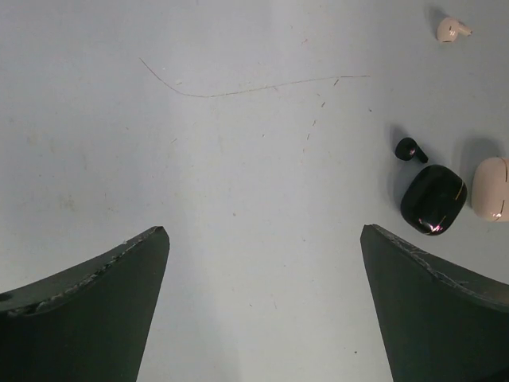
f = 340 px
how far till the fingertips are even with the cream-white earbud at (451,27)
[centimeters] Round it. 18 cm
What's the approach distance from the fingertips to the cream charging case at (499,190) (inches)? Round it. 4 in
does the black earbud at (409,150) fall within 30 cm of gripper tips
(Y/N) Y
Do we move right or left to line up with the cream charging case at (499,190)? Right
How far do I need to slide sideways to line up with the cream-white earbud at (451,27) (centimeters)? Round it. Right 14 cm
